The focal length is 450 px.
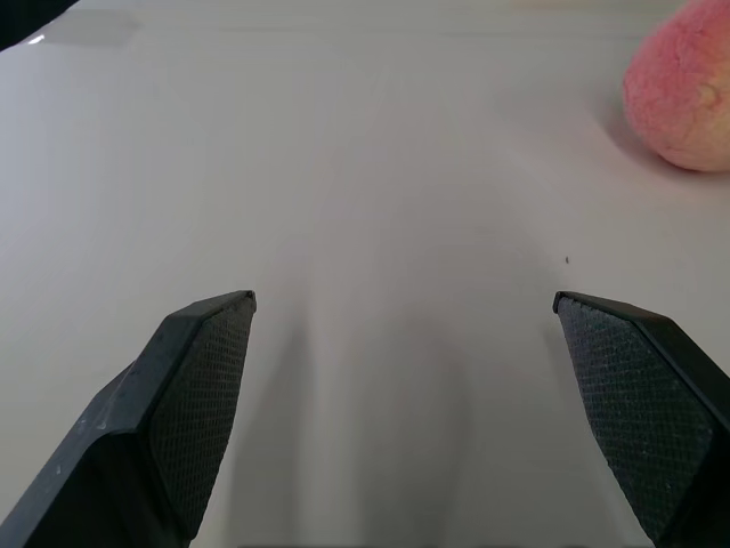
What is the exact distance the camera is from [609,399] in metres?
0.080

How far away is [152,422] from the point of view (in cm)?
5.8

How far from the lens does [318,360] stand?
124 millimetres

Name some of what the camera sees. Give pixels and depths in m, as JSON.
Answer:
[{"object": "peach", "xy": [681, 102], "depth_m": 0.160}]

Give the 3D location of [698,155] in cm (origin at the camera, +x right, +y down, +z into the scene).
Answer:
(12.7, -4.6, 16.9)

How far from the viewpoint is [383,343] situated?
0.127 metres

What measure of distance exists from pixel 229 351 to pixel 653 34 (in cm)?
19.4

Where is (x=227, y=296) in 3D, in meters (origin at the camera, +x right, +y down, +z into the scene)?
(-0.030, 0.004, 0.097)

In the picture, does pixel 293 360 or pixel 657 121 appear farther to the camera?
pixel 657 121

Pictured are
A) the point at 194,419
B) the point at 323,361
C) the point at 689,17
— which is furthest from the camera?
the point at 689,17

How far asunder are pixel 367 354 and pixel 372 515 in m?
0.041

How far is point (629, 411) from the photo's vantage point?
74mm

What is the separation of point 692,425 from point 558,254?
95mm

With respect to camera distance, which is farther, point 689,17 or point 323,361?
point 689,17

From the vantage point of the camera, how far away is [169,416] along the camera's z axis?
62mm

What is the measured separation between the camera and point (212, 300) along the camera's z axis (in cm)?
9.1

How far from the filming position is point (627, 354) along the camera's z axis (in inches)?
2.94

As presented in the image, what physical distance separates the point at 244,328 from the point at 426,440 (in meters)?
0.051
